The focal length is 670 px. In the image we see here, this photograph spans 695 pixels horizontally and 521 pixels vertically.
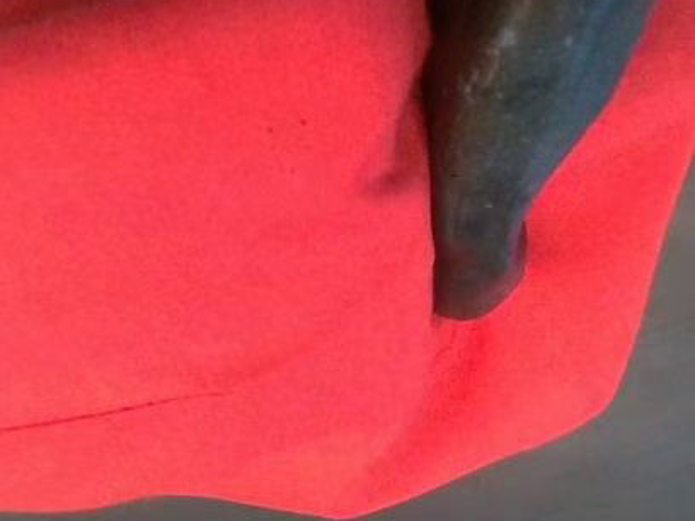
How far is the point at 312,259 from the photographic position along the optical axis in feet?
0.206

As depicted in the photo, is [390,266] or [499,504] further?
[499,504]

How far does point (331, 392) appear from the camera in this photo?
0.265 feet

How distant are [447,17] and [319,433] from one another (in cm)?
5.7

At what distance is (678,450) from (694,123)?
34.4 cm

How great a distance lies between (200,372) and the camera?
0.234 ft

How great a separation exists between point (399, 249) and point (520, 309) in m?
0.046

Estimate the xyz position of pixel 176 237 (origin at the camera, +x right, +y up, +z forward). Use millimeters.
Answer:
(-15, 2, 60)

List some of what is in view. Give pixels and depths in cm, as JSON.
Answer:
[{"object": "red fabric", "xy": [109, 222], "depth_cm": 5.9}]

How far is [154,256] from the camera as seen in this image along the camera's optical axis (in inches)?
2.41

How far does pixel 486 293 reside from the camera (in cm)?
8.0

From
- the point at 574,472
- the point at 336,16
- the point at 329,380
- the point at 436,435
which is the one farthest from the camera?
the point at 574,472

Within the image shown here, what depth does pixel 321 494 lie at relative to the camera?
0.370ft

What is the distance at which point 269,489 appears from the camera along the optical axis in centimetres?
10.5

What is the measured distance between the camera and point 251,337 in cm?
6.8

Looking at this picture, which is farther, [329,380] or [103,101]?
[329,380]

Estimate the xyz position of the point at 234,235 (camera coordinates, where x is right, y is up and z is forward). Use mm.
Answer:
(-10, 2, 60)

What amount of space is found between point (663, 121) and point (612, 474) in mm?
351
